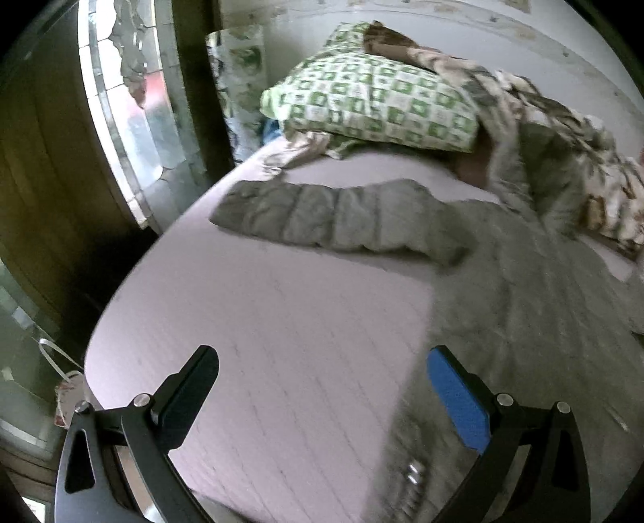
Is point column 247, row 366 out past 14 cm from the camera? Yes
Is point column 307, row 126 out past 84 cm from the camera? No
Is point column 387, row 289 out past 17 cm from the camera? Yes
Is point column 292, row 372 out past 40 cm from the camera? No
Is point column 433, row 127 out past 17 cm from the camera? Yes
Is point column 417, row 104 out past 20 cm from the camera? Yes
